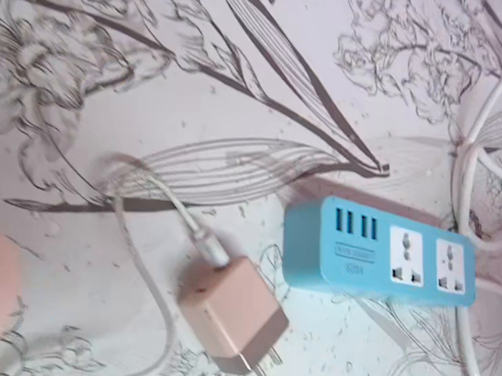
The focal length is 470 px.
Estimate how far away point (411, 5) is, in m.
0.393
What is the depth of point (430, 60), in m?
0.400
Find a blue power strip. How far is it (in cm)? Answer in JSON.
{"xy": [356, 250], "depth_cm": 27.8}
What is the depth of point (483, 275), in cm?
40.8
